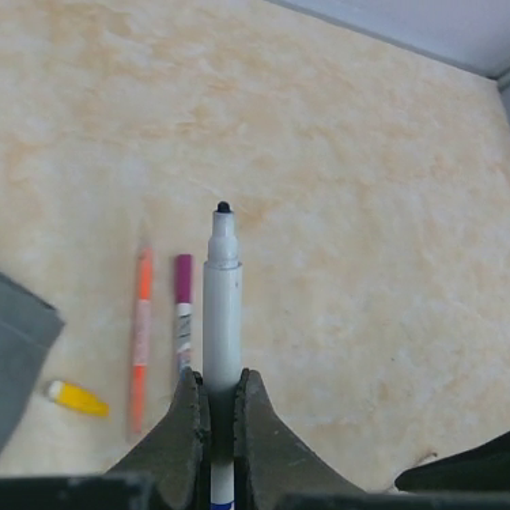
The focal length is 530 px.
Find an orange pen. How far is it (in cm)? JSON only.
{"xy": [143, 275], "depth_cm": 39.0}
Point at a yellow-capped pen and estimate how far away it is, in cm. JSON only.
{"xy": [71, 396], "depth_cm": 33.2}
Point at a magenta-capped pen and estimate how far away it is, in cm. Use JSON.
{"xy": [185, 260], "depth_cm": 40.6}
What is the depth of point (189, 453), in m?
0.09
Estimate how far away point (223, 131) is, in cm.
47.9
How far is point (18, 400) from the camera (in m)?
0.31
